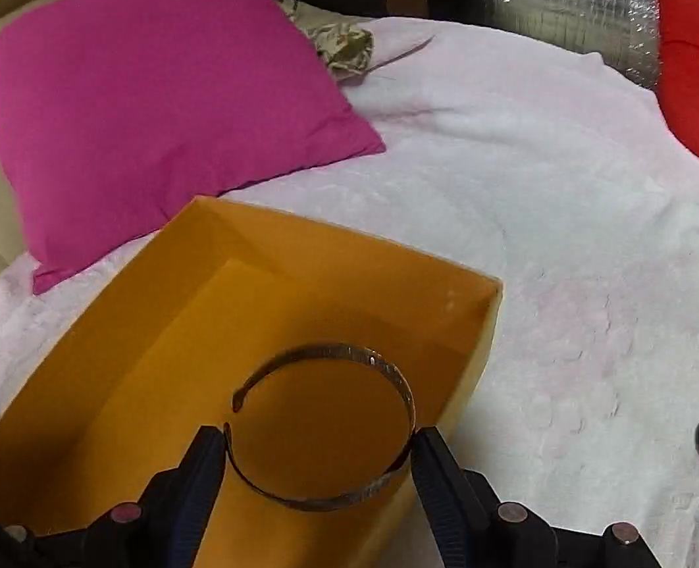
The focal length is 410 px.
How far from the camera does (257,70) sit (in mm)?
357

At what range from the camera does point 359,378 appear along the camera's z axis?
0.210 m

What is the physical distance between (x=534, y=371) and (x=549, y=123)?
32.7cm

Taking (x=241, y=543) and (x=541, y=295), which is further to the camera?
(x=541, y=295)

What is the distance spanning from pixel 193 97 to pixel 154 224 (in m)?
0.126

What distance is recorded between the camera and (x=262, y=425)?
198mm

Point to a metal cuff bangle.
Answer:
(328, 424)

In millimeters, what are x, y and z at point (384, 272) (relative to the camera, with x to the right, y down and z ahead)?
(18, -6, 203)

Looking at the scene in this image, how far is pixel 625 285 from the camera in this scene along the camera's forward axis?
0.240 meters

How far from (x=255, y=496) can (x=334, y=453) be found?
4.4 cm

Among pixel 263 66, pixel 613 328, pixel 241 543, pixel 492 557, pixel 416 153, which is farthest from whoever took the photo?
pixel 416 153

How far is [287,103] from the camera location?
36.6 centimetres

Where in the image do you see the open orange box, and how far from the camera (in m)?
[463, 320], 0.192 m

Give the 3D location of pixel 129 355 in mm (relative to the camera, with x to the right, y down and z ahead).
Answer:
(-144, 44, 234)

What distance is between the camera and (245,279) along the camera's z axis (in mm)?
275

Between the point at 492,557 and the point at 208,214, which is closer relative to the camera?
the point at 492,557

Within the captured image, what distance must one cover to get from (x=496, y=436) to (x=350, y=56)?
0.443 m

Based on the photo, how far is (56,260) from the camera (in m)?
0.314

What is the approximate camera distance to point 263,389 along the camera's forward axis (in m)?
0.213
